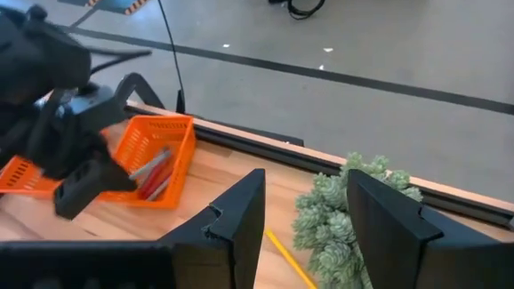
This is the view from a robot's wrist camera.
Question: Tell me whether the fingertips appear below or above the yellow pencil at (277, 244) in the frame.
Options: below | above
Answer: above

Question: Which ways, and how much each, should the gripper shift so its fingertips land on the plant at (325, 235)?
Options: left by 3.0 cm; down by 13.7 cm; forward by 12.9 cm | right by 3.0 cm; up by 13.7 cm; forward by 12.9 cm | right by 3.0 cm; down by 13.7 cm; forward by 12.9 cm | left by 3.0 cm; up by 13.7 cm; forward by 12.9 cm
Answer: right by 3.0 cm; down by 13.7 cm; forward by 12.9 cm

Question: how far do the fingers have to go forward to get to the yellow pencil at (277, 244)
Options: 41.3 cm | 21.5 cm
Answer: 21.5 cm

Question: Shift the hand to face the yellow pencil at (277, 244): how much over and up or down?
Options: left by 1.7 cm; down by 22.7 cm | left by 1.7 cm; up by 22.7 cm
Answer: left by 1.7 cm; down by 22.7 cm

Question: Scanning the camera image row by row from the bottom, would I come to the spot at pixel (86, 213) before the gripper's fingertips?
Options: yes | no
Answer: yes

